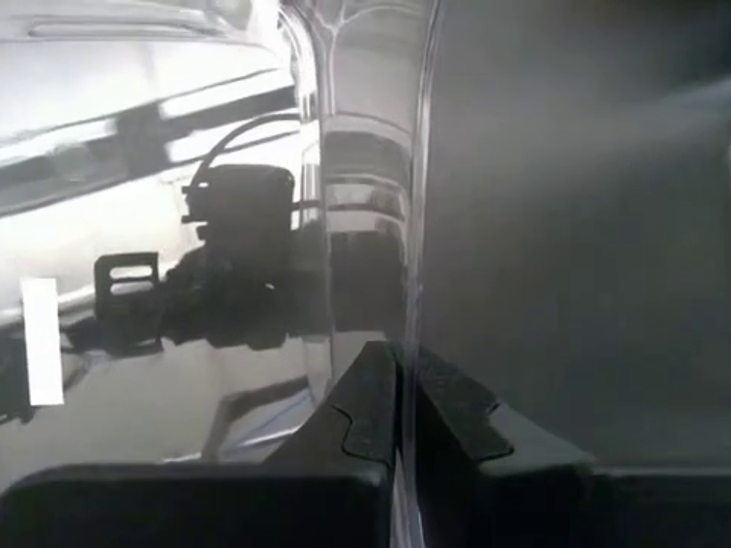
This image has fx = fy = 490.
Which lies at a shorter distance from the camera: the surface at (344, 381) or the surface at (172, 93)? -> The surface at (344, 381)
Less than 150 millimetres from the camera: is that where the surface at (567, 376) is? Yes or no? -> No
Of the surface at (221, 311) and the surface at (567, 175), which one is farther from the camera? -> The surface at (567, 175)
what's the real distance the surface at (172, 93) to the surface at (221, 311)
Say it as you would aloud. -> Seventy-four millimetres
